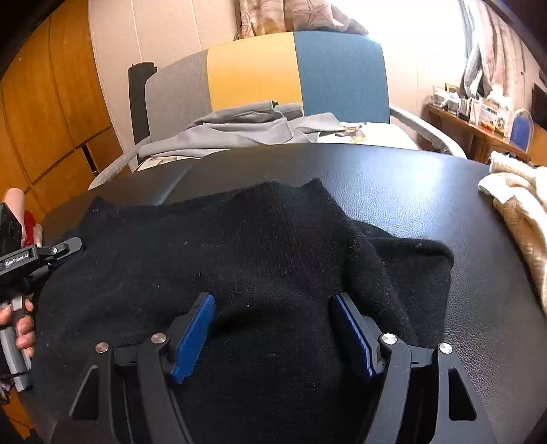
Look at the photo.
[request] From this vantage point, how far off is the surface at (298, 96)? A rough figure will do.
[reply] 70 cm
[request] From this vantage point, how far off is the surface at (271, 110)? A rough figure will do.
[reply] 65 cm
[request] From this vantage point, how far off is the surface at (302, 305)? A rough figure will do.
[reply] 11 cm
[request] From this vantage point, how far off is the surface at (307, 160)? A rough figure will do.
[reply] 30 cm
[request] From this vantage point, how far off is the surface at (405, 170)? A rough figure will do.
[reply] 26 cm
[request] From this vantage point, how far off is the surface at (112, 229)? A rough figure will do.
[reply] 19 cm
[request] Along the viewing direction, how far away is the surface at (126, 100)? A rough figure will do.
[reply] 91 cm
